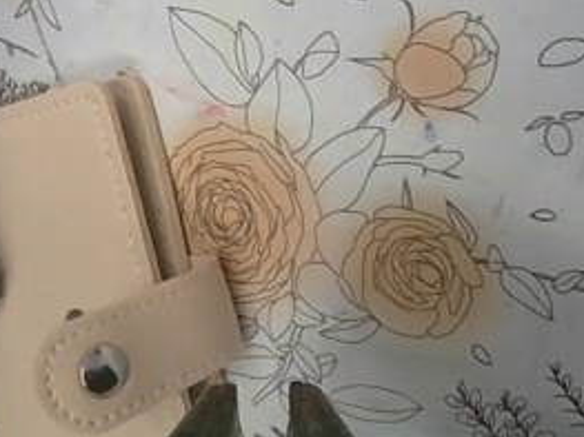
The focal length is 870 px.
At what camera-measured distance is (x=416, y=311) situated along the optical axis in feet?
0.556

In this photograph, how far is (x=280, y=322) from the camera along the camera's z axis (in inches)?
7.35

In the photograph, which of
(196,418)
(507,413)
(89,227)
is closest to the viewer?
(196,418)

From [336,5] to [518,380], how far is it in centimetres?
7.7

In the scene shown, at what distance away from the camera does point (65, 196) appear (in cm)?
18.8

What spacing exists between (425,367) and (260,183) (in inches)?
1.97

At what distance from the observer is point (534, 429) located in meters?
0.162

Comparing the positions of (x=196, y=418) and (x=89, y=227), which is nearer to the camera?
(x=196, y=418)

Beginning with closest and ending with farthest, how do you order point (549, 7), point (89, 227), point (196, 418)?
point (196, 418) < point (549, 7) < point (89, 227)

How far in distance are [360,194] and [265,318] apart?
3.8cm

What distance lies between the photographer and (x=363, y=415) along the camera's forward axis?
0.181m

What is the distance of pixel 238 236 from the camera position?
0.187 metres

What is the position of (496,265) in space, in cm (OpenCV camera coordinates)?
(3.7, 0.9, 15.9)

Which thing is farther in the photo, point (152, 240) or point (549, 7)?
point (152, 240)

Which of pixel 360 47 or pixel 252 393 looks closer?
pixel 360 47

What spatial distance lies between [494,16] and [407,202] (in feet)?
0.120

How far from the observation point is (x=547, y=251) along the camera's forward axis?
6.03 inches

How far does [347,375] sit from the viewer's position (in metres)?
0.181

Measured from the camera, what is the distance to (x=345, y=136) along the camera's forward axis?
0.168 meters

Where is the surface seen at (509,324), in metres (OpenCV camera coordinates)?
(0.040, 0.020, 0.160)

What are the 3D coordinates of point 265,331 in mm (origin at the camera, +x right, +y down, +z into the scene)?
(-6, 25, 189)

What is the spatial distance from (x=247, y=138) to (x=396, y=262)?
0.040 m
